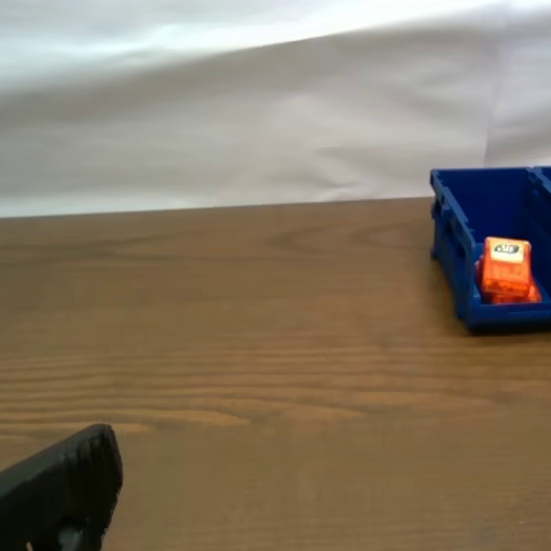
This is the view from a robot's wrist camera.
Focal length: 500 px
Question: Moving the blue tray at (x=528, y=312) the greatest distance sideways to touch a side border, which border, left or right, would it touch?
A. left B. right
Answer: A.

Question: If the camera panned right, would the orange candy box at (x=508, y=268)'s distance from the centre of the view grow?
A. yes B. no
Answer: B.

